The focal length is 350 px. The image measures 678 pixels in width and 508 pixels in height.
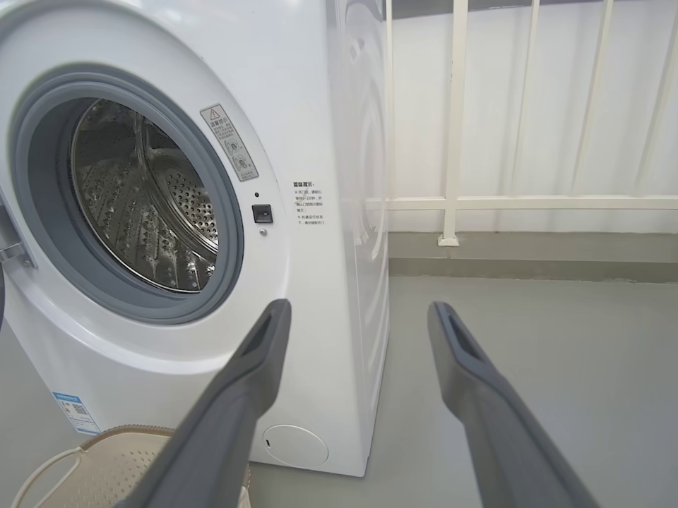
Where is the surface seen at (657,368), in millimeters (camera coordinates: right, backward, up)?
(665, -679, -240)

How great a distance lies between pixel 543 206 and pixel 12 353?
157.3 cm

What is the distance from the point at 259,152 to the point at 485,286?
883mm

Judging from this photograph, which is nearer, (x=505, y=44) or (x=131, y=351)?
(x=131, y=351)

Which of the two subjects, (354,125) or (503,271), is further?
(503,271)

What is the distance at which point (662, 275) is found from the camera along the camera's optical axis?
3.103 ft

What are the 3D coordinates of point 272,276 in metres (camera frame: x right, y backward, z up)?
(-0.080, -0.424, -0.027)

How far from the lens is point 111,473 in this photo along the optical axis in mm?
530

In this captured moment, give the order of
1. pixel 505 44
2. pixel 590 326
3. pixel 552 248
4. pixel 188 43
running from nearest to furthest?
pixel 188 43 < pixel 590 326 < pixel 505 44 < pixel 552 248

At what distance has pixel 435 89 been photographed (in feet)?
3.284

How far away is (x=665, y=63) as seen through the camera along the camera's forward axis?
0.873 m

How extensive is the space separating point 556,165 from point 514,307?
1.567 feet

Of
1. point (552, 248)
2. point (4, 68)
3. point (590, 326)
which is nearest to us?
point (4, 68)

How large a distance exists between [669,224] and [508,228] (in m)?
0.518

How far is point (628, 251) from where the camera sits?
100.4cm

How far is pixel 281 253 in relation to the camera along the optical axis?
1.336ft

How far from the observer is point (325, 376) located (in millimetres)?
455

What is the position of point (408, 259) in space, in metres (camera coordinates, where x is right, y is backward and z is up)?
(0.223, -1.103, -0.017)

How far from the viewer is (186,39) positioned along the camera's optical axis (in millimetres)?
311

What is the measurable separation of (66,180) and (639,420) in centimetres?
103.1

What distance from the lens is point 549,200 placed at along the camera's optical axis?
3.387ft

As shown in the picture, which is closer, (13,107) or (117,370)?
(13,107)

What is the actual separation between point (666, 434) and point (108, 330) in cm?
93.9
